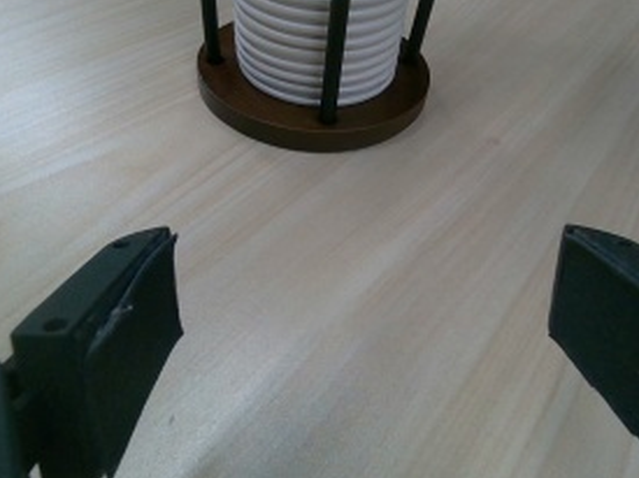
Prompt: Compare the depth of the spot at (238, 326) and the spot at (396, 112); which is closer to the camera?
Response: the spot at (238, 326)

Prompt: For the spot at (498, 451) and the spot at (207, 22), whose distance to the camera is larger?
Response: the spot at (207, 22)

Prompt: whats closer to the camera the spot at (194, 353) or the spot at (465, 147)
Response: the spot at (194, 353)

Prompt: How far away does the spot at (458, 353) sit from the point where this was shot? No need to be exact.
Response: 15 centimetres

